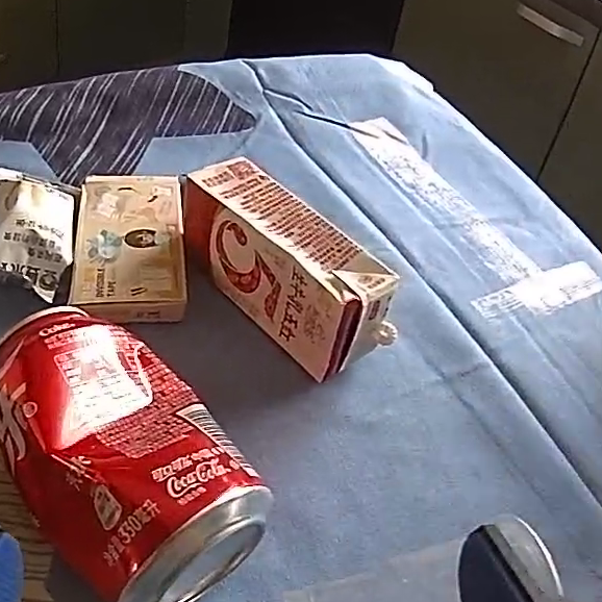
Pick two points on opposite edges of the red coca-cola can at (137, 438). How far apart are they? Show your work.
True span ≈ 7.4 cm
Edge pixels: (34, 519), (196, 393)
Span in pixels = √((196 - 34)² + (519 - 393)²) = 205 px
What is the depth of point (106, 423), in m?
0.210
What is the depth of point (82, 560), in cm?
20.1
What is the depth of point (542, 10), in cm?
78.7
